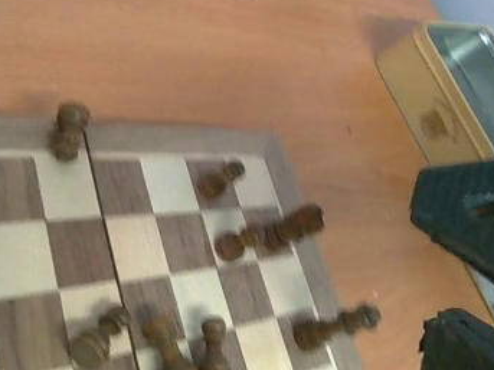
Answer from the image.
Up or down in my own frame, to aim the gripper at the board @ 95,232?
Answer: down
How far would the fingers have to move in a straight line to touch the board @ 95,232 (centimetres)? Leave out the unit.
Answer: 16.7
